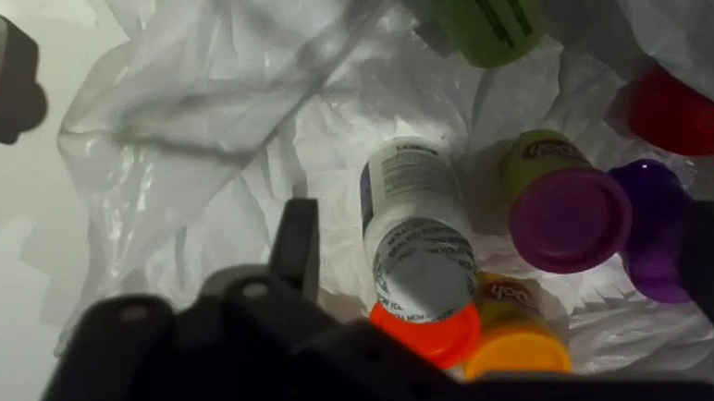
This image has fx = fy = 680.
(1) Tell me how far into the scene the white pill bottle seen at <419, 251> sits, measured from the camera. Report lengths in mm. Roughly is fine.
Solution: roughly 256 mm
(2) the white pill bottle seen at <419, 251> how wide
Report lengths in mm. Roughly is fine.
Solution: roughly 43 mm
